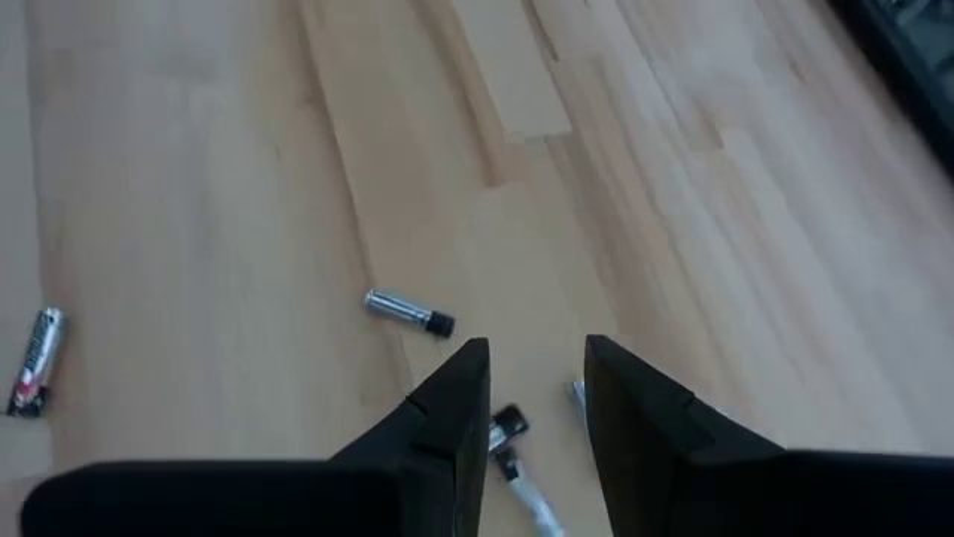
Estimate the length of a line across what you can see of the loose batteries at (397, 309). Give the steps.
True span ≈ 4.3 cm
Edge pixels: (366, 298), (453, 329)
Span in pixels = √((453 − 366)² + (329 − 298)²) = 92 px
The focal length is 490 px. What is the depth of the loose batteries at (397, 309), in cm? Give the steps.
Distance = focal length × true span / span in pixels = 490 × 4.3 / 92 = 22.9 cm
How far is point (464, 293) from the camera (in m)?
0.242
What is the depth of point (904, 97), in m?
0.344
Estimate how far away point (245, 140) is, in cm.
24.9
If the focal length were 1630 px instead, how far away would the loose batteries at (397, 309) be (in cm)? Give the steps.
Distance = focal length × true span / span in pixels = 1630 × 4.3 / 92 = 76.2 cm
